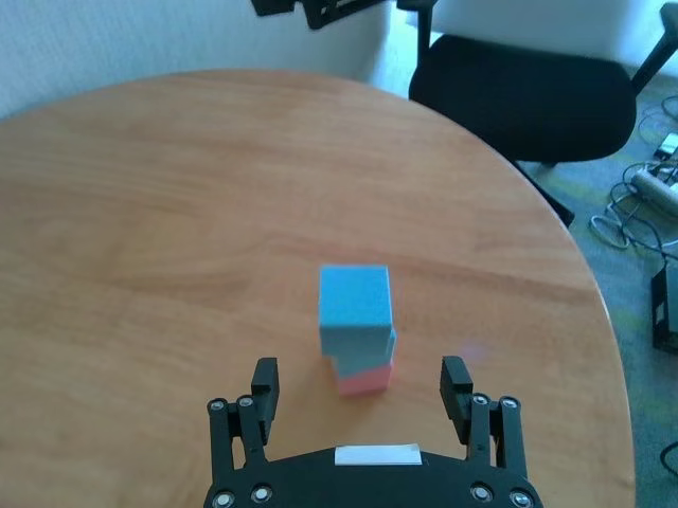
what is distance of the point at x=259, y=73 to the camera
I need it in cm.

About 46.4 cm.

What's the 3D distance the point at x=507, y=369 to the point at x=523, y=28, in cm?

About 111.0 cm.

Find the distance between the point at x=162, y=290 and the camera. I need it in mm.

About 288 mm.

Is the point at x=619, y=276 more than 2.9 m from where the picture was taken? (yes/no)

No.

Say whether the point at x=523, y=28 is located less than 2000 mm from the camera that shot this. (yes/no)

Yes.

